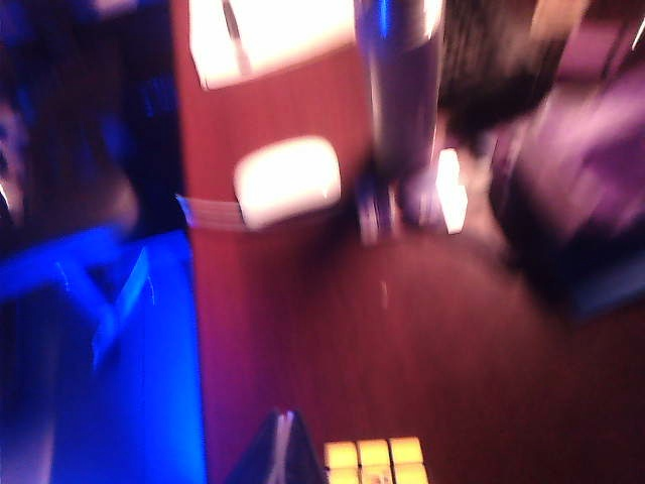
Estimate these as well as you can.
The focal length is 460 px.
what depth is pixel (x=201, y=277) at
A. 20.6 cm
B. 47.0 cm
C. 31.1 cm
B. 47.0 cm
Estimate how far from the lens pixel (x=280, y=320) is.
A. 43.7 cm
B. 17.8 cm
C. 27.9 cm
A. 43.7 cm
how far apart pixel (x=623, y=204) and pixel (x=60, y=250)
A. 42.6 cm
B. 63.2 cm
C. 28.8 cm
B. 63.2 cm
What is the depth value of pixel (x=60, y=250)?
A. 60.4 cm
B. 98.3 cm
A. 60.4 cm
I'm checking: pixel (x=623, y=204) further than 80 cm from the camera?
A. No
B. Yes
A. No
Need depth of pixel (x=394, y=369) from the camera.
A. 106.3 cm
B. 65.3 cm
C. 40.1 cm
C. 40.1 cm
